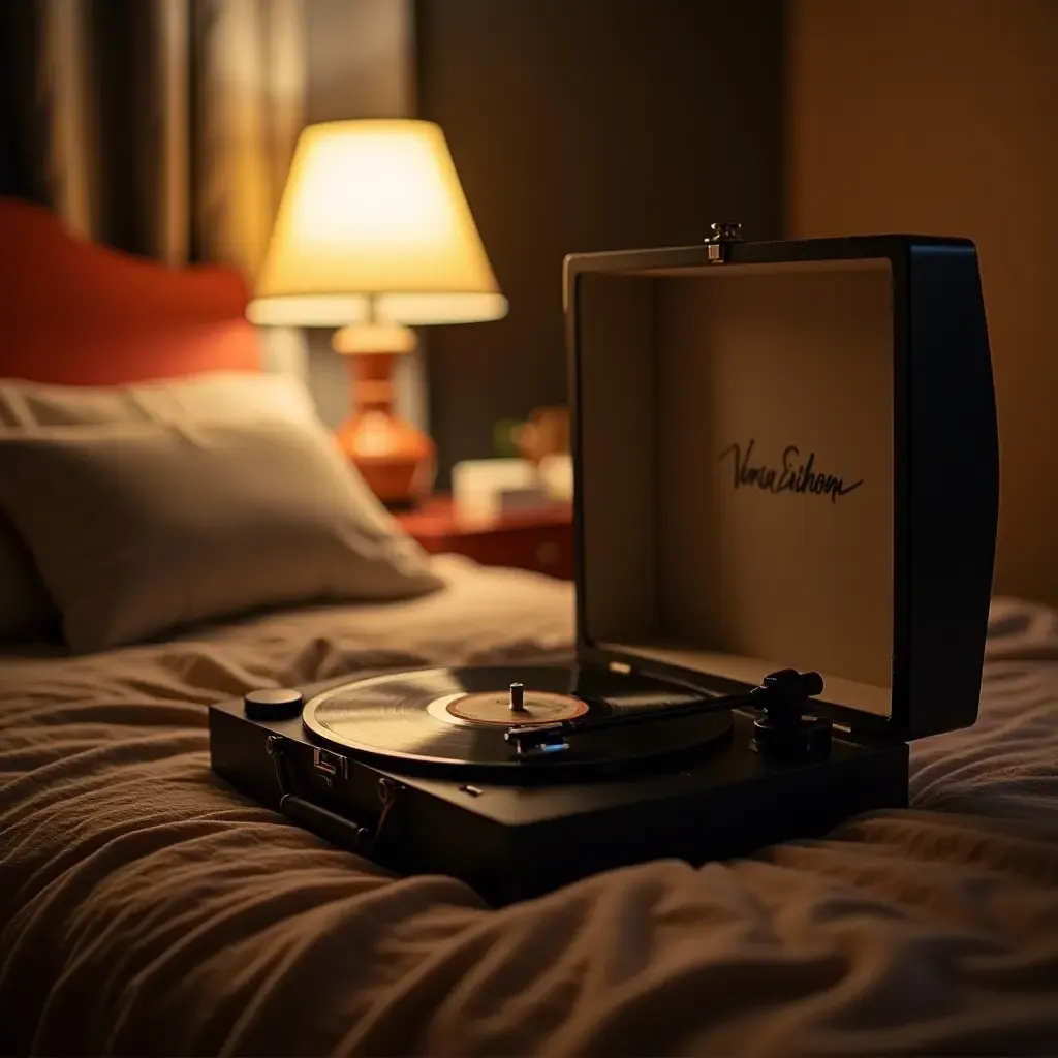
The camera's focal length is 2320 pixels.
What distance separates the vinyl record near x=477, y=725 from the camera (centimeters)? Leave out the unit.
153.6

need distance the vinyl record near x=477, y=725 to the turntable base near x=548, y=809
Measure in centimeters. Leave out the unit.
16.6

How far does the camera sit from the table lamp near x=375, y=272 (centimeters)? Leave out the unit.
283.1

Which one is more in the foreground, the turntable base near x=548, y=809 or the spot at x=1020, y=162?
turntable base near x=548, y=809

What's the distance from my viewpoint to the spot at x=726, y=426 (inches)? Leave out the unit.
71.9

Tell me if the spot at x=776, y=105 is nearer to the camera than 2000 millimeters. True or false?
false

